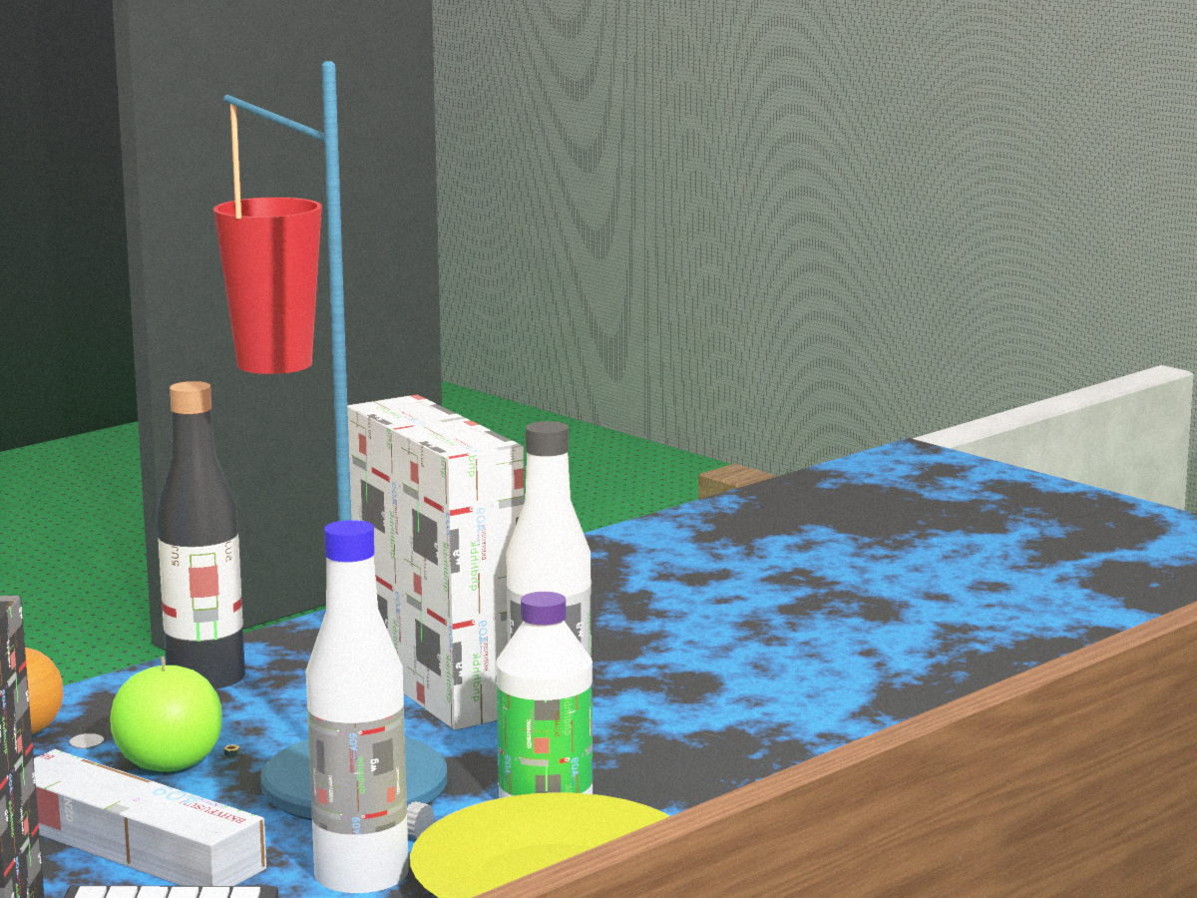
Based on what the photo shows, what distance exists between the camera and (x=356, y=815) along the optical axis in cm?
150.5

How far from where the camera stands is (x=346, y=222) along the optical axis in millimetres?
4290

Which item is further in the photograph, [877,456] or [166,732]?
[877,456]

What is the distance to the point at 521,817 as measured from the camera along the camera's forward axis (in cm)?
159.1

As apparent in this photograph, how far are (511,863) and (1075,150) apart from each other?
3.16 m

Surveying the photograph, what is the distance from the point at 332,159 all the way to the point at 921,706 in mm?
613

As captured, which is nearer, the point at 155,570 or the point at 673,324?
the point at 155,570

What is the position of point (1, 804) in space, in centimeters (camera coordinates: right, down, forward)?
(-35.0, 20.8, 142.1)

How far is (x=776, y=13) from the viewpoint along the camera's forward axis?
194.05 inches

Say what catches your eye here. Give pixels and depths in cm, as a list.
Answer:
- box (146, 823): 153.5 cm

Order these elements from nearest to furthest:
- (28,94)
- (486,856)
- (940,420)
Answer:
1. (486,856)
2. (940,420)
3. (28,94)

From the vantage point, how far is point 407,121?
14.225 ft

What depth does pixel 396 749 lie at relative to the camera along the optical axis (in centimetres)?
150.9

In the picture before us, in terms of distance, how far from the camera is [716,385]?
5.27 metres

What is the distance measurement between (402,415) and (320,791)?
15.27 inches

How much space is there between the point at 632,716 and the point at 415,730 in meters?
0.16

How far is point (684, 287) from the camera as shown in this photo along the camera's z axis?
17.337ft

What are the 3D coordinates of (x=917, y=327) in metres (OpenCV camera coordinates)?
(0.633, -0.241, 4.819)
